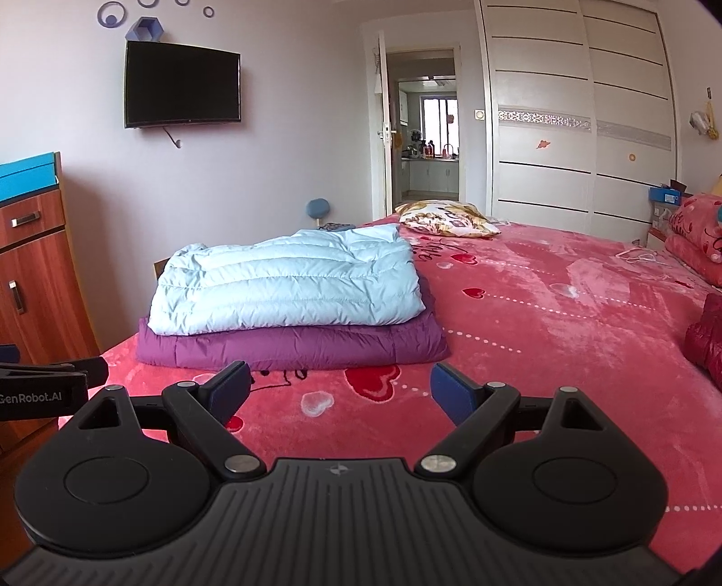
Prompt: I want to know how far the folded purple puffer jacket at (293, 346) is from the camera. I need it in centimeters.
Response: approx. 44.6 centimeters

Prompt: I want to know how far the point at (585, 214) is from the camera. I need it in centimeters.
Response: approx. 192.0 centimeters

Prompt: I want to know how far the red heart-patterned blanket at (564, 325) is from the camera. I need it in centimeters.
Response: approx. 54.9 centimeters

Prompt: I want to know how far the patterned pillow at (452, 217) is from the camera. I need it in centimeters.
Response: approx. 114.2 centimeters

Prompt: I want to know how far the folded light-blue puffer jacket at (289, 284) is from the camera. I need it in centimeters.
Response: approx. 44.1 centimeters

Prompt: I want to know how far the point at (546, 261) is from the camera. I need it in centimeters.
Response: approx. 88.8 centimeters

